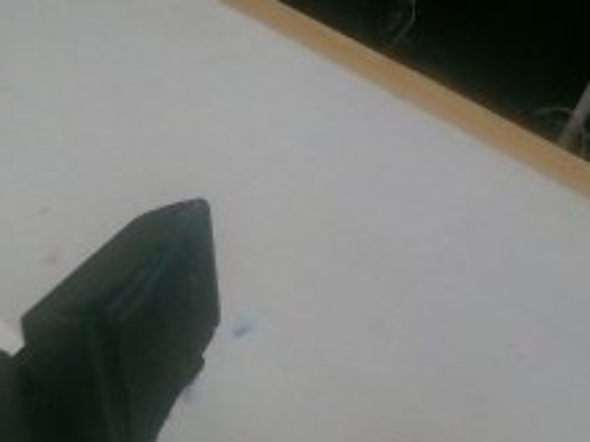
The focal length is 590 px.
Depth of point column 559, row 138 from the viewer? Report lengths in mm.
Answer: approx. 1633 millimetres
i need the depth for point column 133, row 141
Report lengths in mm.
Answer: approx. 371 millimetres
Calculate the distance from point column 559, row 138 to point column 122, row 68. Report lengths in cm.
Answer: approx. 150.4 centimetres
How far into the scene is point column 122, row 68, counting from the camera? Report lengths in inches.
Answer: approx. 17.1 inches
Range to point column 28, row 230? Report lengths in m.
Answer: approx. 0.303 metres
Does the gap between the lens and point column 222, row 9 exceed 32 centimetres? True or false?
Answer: true
